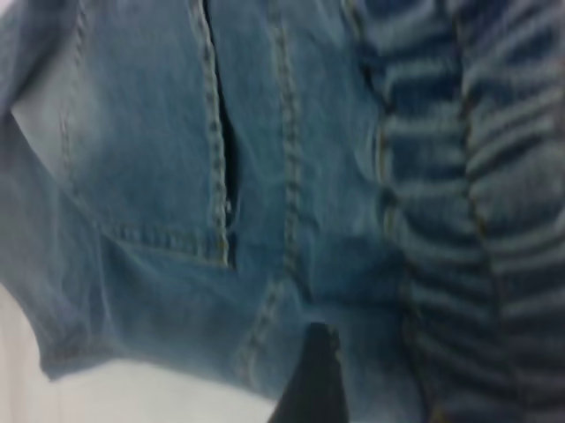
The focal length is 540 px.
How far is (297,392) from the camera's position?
9.4 cm

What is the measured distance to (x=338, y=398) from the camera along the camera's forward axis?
9.2 centimetres

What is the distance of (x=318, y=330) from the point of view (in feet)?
0.390

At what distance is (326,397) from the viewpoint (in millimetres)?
92

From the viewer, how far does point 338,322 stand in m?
0.174
